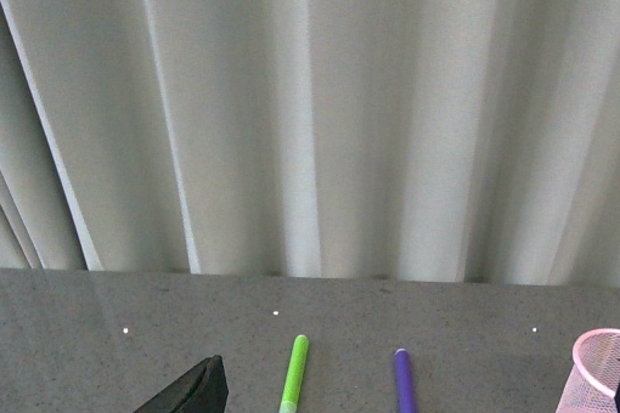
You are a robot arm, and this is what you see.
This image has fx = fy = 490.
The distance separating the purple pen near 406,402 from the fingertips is 14.4 inches.
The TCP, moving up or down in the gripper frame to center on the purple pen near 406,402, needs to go 10.2 inches down.
